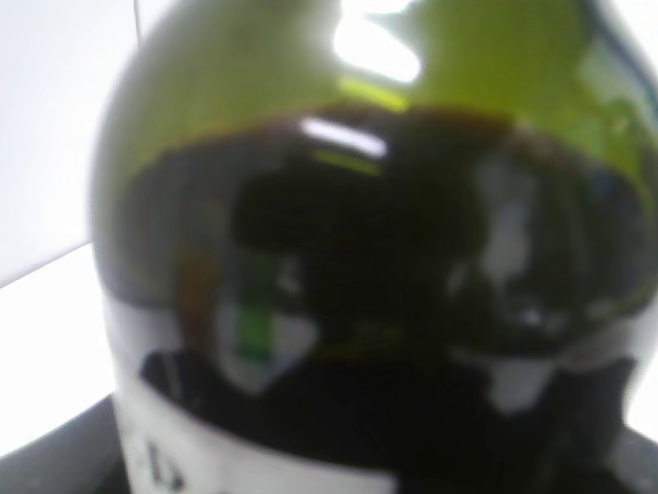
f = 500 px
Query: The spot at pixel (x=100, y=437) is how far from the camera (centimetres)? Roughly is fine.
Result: 7 cm.
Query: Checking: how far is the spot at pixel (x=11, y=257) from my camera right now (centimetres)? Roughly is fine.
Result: 26 cm.
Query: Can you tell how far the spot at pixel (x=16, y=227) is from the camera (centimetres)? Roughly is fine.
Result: 26 cm.
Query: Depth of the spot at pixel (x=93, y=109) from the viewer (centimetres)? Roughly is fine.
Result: 28 cm.
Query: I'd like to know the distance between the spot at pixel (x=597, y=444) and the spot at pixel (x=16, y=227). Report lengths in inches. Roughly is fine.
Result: 11 in.
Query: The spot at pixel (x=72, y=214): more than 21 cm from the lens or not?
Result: Yes.
